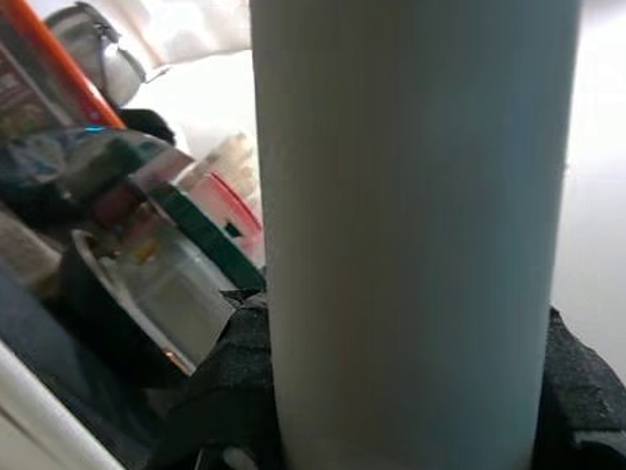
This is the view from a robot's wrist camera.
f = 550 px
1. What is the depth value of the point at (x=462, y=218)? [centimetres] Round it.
The point at (x=462, y=218) sits about 5 centimetres away.
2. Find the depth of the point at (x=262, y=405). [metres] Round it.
Roughly 0.06 metres from the viewpoint.
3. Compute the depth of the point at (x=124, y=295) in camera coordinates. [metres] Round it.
That's 0.94 metres.
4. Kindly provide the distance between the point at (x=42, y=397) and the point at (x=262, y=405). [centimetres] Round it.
46 centimetres
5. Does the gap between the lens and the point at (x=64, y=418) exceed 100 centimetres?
no
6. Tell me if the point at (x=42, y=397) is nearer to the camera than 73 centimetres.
yes
